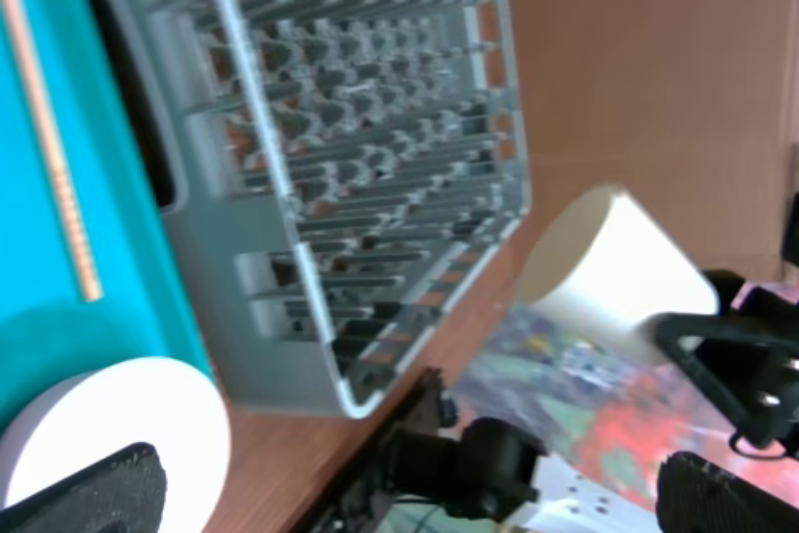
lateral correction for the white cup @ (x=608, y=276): right
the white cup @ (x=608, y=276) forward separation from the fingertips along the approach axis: 162 mm
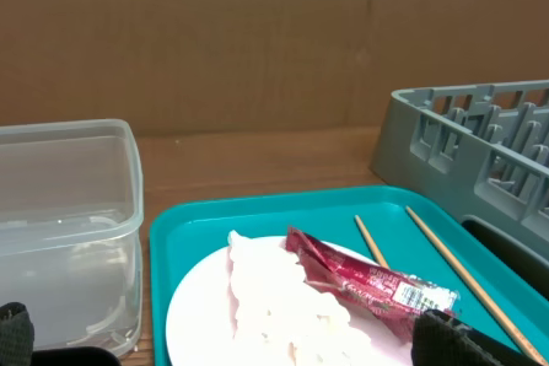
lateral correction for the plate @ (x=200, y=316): left
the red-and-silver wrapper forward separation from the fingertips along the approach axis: 148 mm
